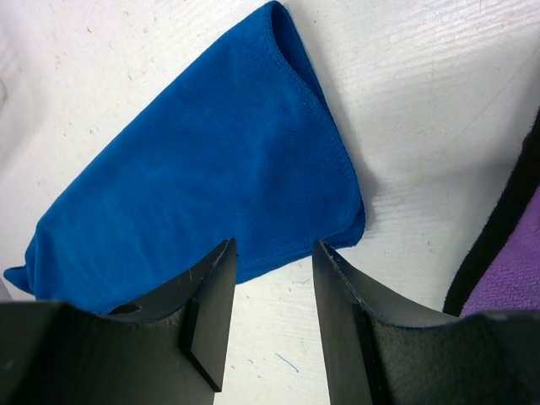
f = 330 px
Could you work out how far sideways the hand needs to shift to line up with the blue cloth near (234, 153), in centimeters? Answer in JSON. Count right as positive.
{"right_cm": -2.7}
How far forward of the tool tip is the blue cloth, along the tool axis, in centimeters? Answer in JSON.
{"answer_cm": 8.9}
